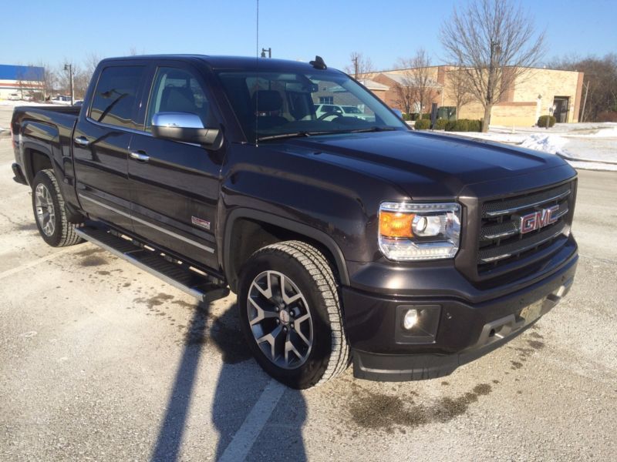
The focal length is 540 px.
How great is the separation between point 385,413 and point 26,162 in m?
5.18

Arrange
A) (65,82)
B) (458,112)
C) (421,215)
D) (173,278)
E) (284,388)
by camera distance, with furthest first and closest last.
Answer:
(65,82), (458,112), (173,278), (284,388), (421,215)

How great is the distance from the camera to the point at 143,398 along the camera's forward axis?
3092mm

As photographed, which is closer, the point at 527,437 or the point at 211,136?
the point at 527,437

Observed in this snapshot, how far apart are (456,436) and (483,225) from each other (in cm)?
110

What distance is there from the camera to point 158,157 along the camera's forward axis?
3889 millimetres

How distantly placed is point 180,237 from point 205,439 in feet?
5.28

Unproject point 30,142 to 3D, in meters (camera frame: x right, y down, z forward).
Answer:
(-3.04, -0.97, 5.88)

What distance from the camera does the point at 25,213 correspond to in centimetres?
786

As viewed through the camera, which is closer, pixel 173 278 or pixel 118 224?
pixel 173 278

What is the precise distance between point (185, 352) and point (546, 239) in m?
2.42

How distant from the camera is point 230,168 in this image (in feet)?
11.0

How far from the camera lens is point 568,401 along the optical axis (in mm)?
3119

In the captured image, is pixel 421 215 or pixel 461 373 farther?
pixel 461 373

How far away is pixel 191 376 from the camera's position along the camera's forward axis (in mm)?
3334

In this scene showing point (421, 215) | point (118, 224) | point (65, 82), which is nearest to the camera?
point (421, 215)

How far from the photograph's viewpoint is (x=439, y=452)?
2.66m

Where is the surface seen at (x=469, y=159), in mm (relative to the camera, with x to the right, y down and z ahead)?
(906, -402, 3033)

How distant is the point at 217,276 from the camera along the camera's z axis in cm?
375

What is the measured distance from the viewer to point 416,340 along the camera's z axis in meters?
2.65

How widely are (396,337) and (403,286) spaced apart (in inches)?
10.6

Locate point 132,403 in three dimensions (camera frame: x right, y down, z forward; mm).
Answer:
(-996, 978, 3041)

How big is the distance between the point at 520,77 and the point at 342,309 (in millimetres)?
53466
